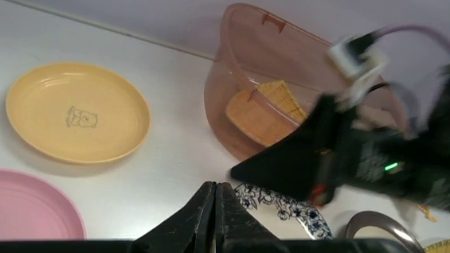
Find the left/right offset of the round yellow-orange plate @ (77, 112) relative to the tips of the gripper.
That's 22 cm to the left.
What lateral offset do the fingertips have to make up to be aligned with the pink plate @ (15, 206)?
Probably 24 cm to the left.
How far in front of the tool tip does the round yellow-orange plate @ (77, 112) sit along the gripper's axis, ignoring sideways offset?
Around 27 cm forward.
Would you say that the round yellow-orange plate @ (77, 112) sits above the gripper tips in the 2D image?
Yes.
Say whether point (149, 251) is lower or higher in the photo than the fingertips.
In the photo, point (149, 251) appears lower than the fingertips.
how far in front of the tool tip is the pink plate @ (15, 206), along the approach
Still 10 cm.
